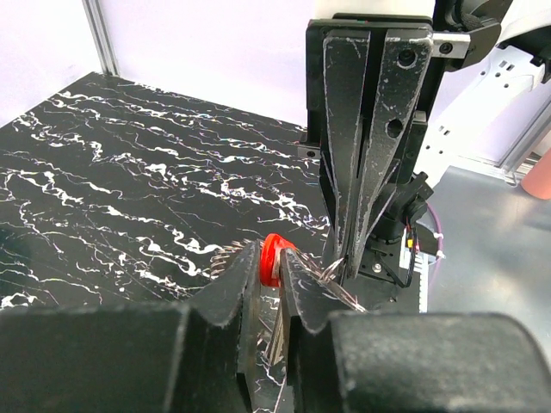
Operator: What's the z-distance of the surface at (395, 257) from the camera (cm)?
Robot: approximately 54.5 centimeters
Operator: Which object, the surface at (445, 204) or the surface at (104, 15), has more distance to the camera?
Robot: the surface at (104, 15)
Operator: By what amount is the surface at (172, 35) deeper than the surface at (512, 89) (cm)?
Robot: approximately 37.1 centimeters
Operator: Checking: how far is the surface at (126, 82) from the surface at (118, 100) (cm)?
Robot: approximately 8.5 centimeters
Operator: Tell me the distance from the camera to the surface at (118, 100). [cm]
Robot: approximately 78.8 centimeters
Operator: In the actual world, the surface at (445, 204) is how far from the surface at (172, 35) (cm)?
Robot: approximately 71.1 centimeters
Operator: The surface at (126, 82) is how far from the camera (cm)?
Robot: approximately 84.4 centimeters
